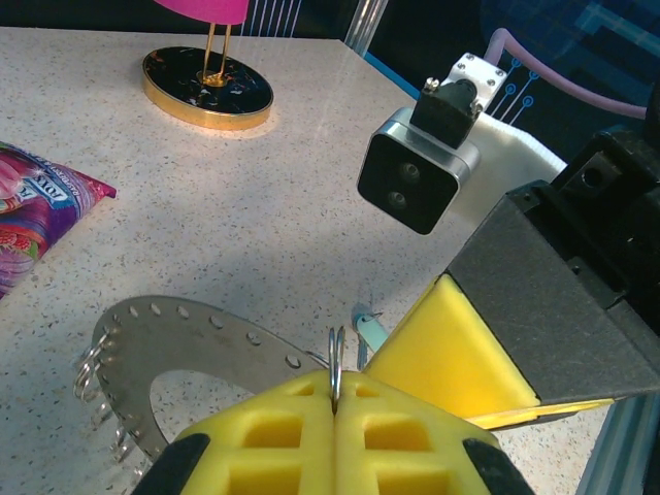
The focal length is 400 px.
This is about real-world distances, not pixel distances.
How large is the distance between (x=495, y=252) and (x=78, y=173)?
1.070 feet

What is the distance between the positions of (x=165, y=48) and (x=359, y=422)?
1.799ft

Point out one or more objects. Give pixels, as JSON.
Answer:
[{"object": "dark metal keyring", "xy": [197, 330]}]

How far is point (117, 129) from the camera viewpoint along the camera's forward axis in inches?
15.66

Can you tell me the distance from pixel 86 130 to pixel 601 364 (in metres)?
0.44

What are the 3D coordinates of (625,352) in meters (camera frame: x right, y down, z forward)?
(0.069, 0.025, 0.093)

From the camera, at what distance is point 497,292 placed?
98 mm

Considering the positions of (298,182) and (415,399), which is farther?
(298,182)

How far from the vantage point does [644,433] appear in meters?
0.38

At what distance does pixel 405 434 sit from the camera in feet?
0.24

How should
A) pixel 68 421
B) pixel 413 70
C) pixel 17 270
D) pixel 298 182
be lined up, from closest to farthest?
1. pixel 68 421
2. pixel 17 270
3. pixel 298 182
4. pixel 413 70

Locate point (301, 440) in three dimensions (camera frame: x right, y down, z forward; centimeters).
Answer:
(-0.5, 3.1, 6.4)

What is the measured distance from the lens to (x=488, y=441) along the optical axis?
6.3 cm

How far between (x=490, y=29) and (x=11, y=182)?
71.1cm

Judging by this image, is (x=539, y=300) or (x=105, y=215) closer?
(x=539, y=300)

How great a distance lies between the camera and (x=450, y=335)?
94mm

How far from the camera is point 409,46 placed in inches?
30.87

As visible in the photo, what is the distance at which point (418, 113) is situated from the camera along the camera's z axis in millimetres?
158
